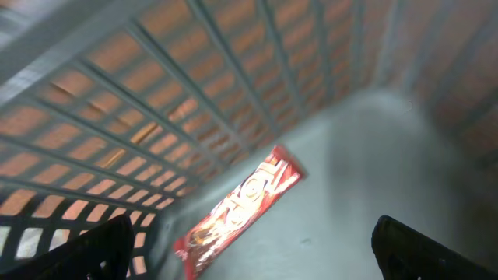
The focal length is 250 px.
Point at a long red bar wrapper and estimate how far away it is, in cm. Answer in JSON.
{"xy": [246, 203], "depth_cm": 30.1}
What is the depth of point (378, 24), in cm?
21.3
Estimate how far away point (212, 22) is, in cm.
15.4
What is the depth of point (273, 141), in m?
0.310
